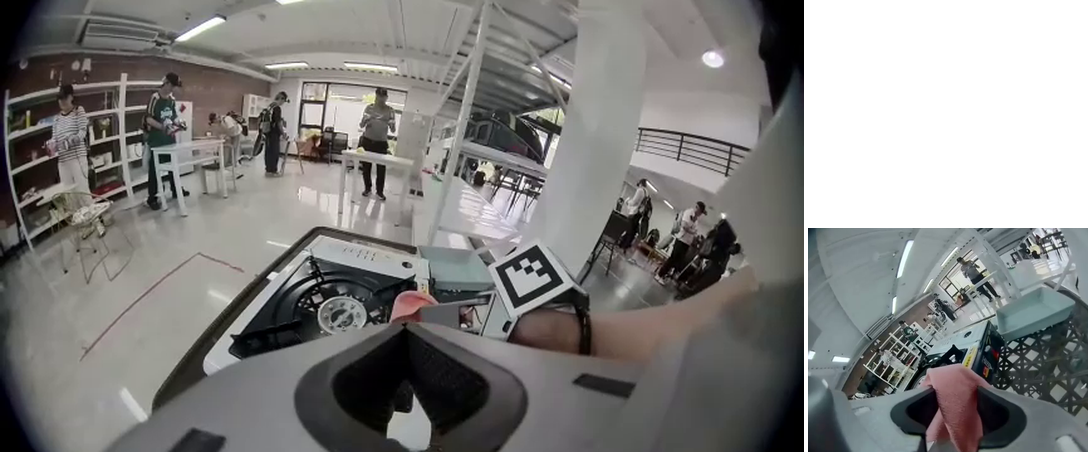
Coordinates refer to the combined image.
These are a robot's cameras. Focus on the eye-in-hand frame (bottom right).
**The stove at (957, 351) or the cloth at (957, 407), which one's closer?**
The cloth, I think.

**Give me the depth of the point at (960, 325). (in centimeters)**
291.2 cm.

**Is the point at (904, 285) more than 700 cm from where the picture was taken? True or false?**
False

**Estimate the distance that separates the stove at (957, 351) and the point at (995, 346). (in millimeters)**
Close to 80 mm.

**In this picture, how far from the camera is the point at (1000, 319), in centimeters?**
Roughly 23.5 cm from the viewpoint.

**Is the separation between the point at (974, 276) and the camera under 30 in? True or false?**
False

